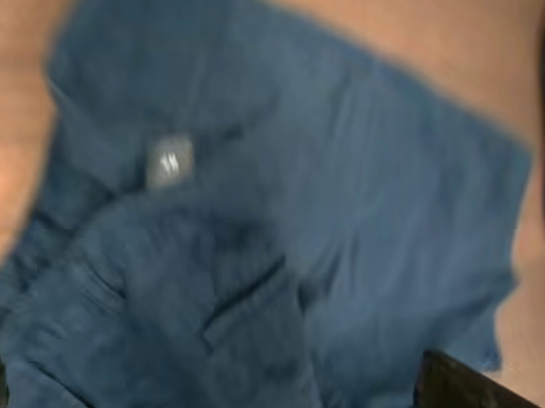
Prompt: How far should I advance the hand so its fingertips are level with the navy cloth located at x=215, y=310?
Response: 131 mm

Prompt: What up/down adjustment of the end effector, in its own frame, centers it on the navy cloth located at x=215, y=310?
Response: 87 mm down

